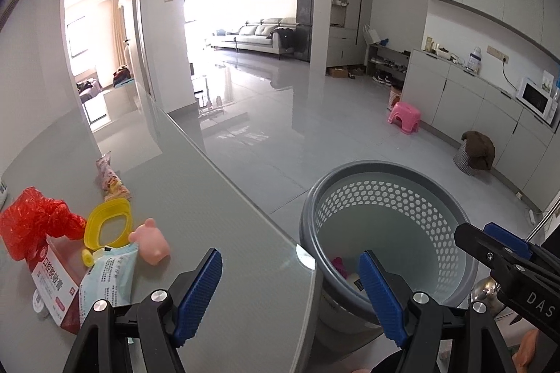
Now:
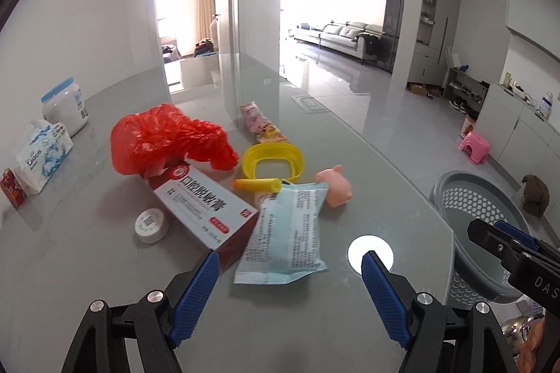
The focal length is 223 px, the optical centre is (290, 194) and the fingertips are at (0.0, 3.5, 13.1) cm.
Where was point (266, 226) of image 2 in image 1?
[83, 303]
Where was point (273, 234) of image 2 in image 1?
[86, 311]
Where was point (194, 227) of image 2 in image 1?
[49, 306]
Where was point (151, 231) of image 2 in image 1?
[40, 308]
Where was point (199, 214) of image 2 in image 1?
[51, 294]
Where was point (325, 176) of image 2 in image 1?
[137, 235]
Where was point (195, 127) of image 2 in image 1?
[44, 208]
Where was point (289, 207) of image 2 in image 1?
[96, 282]
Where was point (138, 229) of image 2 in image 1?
[34, 307]
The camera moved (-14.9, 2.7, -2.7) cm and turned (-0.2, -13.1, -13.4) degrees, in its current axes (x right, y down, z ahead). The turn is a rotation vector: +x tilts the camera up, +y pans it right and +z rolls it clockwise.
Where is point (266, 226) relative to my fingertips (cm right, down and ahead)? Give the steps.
Match in image 1: (83, 303)
Lens distortion: too large to triangulate
Depth: about 17.7 cm
Right of the camera = (x - centre x) * depth / focal length = (266 - 290) * 17.7 / 223 = -1.9 cm
Down from the camera = (y - centre y) * depth / focal length = (226 - 194) * 17.7 / 223 = 2.5 cm
Offset = (right, down, depth) - fingertips = (-1.9, 2.5, 17.7) - (0.0, 3.5, 13.1) = (-1.9, -1.0, 4.6) cm
If I closed now, would that point be between the fingertips? no
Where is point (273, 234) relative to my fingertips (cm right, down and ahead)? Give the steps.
Match in image 1: (86, 311)
Lens distortion: too large to triangulate
Depth: about 17.3 cm
Right of the camera = (x - centre x) * depth / focal length = (273 - 290) * 17.3 / 223 = -1.3 cm
Down from the camera = (y - centre y) * depth / focal length = (234 - 194) * 17.3 / 223 = 3.1 cm
Offset = (right, down, depth) - fingertips = (-1.3, 3.1, 17.3) - (0.0, 3.5, 13.1) = (-1.3, -0.4, 4.2) cm
If I closed now, would that point be between the fingertips? no
